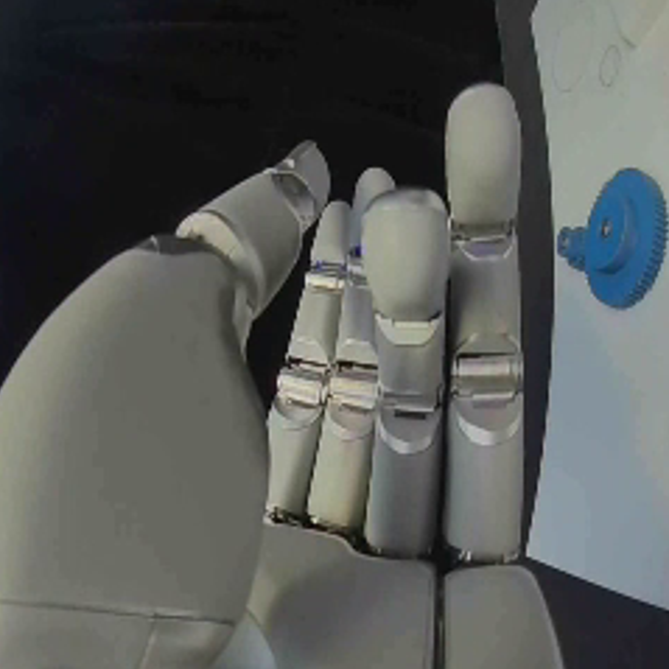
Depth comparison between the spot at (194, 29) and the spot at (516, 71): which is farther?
The spot at (194, 29)

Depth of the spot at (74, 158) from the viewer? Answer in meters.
0.686 metres

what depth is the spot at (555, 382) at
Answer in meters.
0.263 metres

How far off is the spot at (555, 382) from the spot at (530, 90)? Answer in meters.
0.234 metres

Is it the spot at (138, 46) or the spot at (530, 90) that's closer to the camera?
The spot at (530, 90)

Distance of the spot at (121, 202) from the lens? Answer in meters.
0.669 metres

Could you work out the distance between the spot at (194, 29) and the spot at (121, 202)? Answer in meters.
0.387 metres

